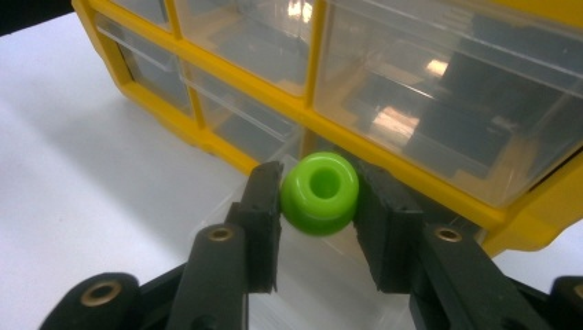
the spot at (536, 216) distance from viewpoint (centimetres): 13
camera-to-spot at (187, 79) distance (centimetres): 24
nearest to cam (the spot at (178, 117)|the spot at (223, 102)): spot at (223, 102)
the spot at (204, 43) camera distance (centimetres): 21
the spot at (211, 118) vs the spot at (35, 110) farther: spot at (35, 110)
